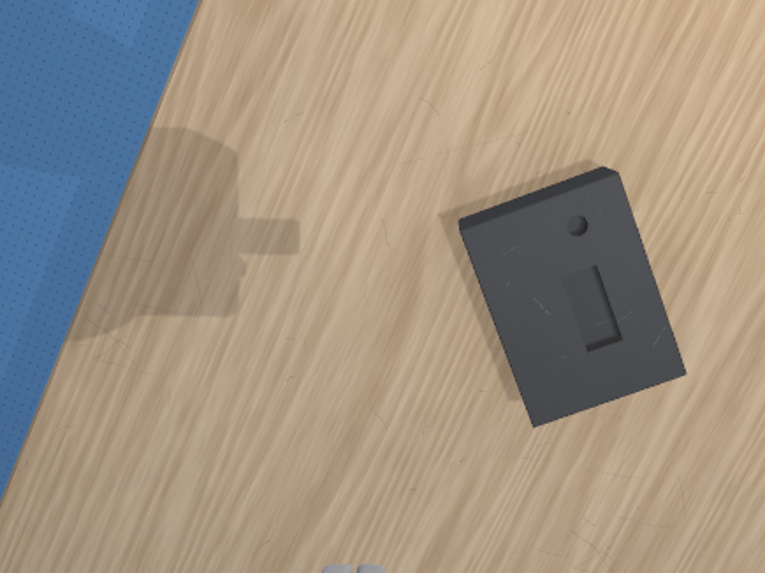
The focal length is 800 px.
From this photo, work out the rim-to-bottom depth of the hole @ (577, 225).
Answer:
0.6 cm
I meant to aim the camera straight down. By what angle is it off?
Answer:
14 degrees
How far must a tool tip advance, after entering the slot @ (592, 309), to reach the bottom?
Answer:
0.6 cm
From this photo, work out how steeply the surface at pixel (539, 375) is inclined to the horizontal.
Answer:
0 degrees
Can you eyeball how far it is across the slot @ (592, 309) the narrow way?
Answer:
1.3 cm
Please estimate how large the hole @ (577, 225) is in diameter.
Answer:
0.8 cm
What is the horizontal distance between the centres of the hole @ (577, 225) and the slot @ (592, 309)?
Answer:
3.0 cm
